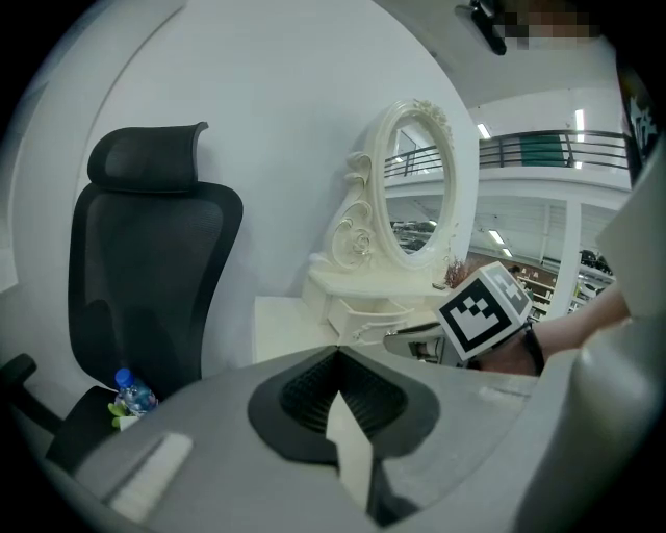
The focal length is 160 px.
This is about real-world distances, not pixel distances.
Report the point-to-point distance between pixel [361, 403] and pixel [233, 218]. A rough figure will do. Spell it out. Thirteen inches
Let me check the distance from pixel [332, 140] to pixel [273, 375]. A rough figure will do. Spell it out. Twenty-two inches
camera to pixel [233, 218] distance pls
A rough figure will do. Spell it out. Ten inches
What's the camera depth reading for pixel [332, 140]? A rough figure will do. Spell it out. Sixteen inches
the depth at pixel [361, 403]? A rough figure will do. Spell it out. Three inches
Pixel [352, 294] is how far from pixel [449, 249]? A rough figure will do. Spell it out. Twenty-five inches
